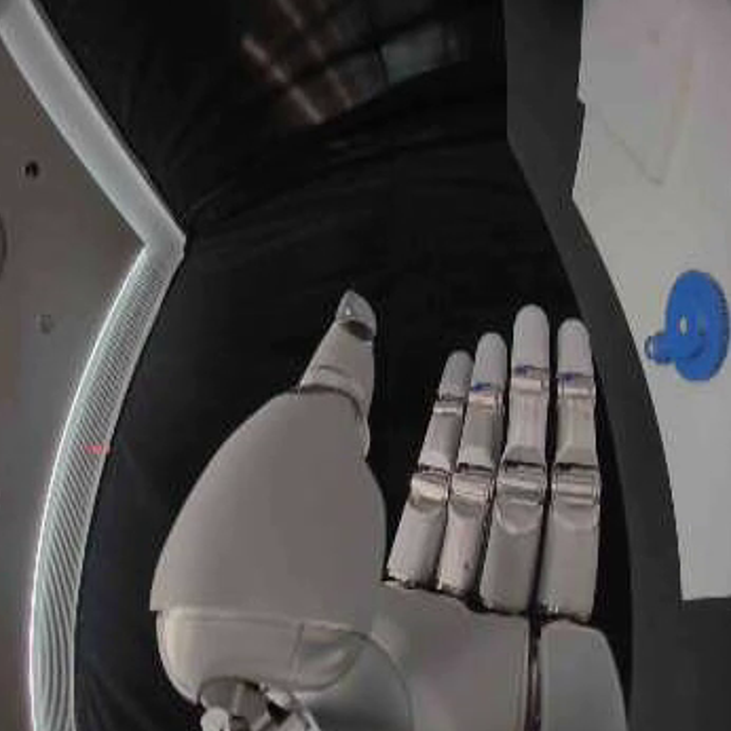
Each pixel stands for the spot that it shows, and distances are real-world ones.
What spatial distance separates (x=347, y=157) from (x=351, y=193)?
21.2cm

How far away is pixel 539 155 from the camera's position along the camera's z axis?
0.395 m

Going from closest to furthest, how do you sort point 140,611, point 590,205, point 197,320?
point 590,205, point 140,611, point 197,320

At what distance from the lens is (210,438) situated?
86.1 cm

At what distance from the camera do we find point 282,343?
3.021ft

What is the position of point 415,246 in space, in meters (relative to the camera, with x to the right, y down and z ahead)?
(0.161, -0.320, 0.925)

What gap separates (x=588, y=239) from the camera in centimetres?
28.7

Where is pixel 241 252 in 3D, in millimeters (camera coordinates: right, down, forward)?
(-570, -433, 1250)

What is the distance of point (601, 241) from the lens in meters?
0.256

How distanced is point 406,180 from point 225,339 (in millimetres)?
869

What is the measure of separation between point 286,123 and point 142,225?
886 millimetres

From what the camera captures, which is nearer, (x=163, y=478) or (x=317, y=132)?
(x=163, y=478)

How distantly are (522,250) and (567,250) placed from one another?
504mm

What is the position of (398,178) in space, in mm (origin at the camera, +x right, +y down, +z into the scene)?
(130, -626, 1117)

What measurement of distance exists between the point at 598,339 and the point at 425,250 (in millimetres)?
679

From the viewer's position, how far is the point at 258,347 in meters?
0.950

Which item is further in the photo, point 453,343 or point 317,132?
point 317,132

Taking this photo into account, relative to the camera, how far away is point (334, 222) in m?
1.105

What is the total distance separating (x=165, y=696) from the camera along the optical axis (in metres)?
0.513

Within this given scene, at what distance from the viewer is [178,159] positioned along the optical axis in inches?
46.51

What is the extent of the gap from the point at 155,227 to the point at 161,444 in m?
1.013

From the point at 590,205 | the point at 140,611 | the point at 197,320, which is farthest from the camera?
the point at 197,320

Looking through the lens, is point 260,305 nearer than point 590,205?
No
